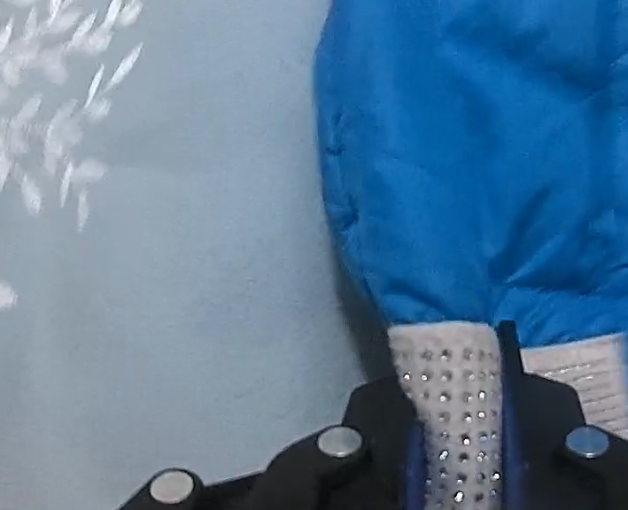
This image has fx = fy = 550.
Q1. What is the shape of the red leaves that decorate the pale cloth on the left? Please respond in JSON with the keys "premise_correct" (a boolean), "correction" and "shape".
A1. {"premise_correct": false, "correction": "The leaves on the pale cloth are white, not red.", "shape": "narrow and pointed, arranged in sprigs"}

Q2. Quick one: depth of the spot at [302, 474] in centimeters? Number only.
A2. 7.3

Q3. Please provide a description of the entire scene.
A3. A black gripper with round silver-coloured fasteners and pale, textured finger pads reaches in from the bottom of the view. Directly ahead of it is a bright blue, wrinkled item that appears to be made of fabric. Both are seen against a pale blue-grey cloth surface decorated with a white leaf pattern.

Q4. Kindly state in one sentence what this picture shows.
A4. The picture shows a black gripper with pale finger pads at a wrinkled, bright blue item resting on a pale cloth with a white leaf design.

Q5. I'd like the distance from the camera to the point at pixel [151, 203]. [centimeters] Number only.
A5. 15.4

